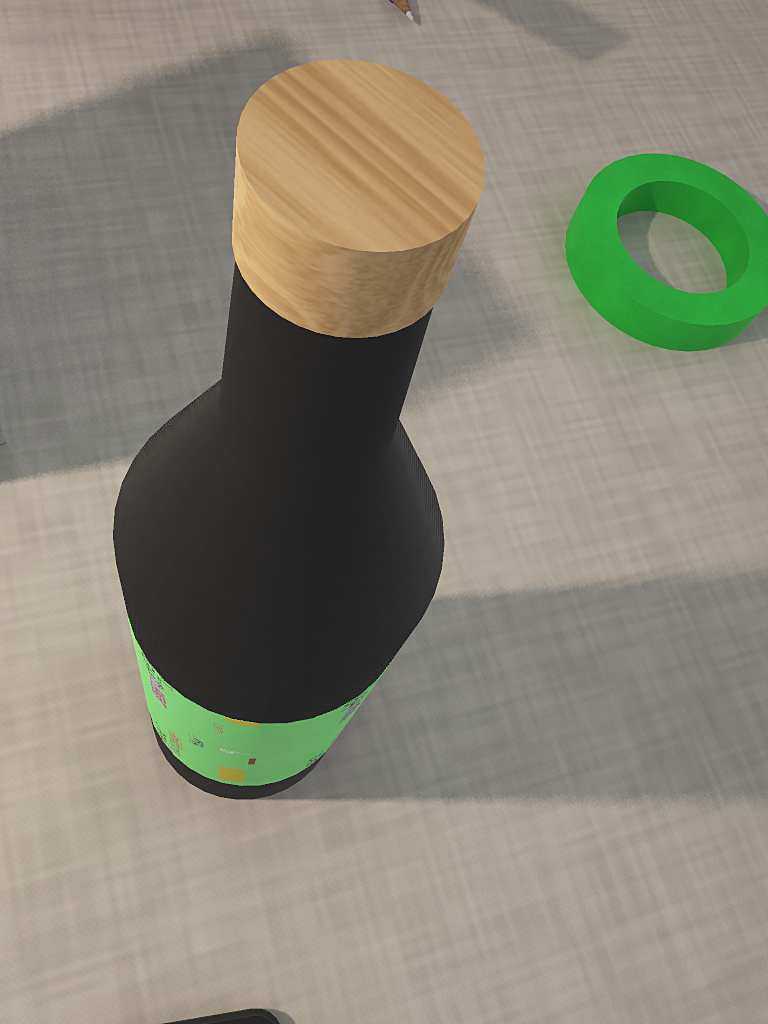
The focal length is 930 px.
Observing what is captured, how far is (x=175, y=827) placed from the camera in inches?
14.05

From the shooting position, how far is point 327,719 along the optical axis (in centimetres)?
24.5

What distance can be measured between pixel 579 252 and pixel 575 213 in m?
0.03

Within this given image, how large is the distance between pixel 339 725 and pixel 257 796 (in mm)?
104

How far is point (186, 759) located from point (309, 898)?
8.4cm

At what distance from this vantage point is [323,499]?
0.16m

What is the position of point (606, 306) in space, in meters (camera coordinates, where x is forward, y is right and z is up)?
(0.491, 0.118, 0.109)

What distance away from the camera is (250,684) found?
0.647 feet

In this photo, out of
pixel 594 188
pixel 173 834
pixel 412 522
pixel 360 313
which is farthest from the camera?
pixel 594 188

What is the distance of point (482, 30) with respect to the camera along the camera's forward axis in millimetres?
574

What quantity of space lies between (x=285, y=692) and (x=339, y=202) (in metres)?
0.12

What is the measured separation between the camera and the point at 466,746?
1.280ft

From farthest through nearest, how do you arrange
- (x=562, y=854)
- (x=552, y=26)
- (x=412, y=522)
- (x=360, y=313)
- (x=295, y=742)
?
(x=552, y=26)
(x=562, y=854)
(x=295, y=742)
(x=412, y=522)
(x=360, y=313)

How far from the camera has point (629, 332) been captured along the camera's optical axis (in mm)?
494

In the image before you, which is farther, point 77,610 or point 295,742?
point 77,610

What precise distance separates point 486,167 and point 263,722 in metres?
0.40

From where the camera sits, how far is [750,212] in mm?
516

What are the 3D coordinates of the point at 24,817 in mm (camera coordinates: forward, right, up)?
(349, -135, -115)

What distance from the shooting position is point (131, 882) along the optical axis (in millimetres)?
346

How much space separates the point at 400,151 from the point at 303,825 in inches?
12.03

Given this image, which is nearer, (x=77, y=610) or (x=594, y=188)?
(x=77, y=610)

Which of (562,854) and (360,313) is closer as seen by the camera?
(360,313)

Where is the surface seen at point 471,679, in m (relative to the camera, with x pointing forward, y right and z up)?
(0.402, 0.038, -0.073)
